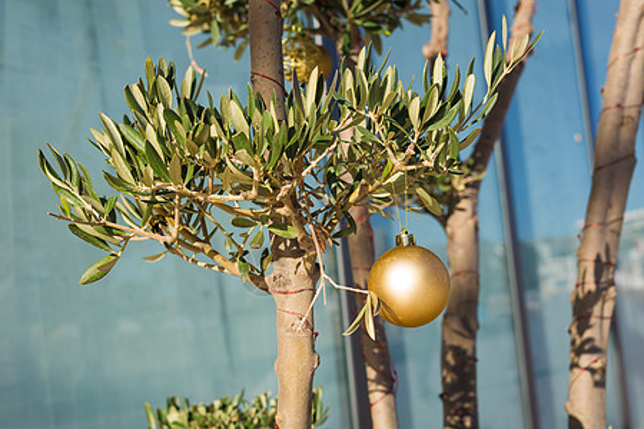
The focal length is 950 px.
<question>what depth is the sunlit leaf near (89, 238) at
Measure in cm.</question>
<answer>94.7cm</answer>
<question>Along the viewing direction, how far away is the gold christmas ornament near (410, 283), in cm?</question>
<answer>92.5cm</answer>
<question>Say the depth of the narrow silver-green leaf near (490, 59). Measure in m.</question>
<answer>0.893m</answer>
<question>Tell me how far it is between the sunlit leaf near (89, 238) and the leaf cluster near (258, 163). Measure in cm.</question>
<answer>21.2cm</answer>
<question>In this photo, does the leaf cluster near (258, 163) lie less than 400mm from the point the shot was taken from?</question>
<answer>nope</answer>
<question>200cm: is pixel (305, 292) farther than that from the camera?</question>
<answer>nope</answer>
